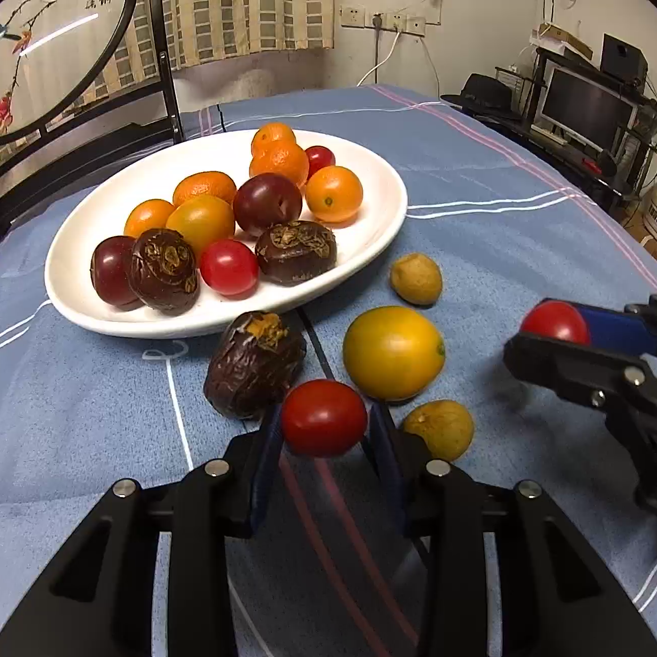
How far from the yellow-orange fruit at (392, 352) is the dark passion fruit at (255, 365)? 47 millimeters
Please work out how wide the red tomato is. 31 millimeters
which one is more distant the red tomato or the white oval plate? the white oval plate
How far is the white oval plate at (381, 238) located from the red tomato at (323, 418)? 89 millimeters
